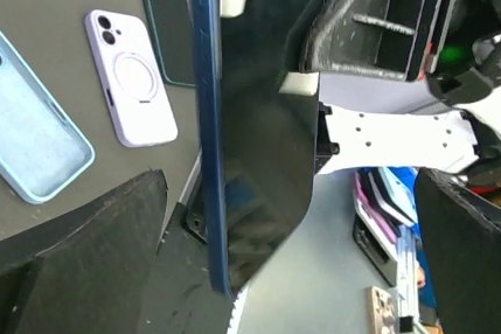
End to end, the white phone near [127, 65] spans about 153 mm.
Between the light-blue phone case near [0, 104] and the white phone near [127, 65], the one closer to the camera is the light-blue phone case.
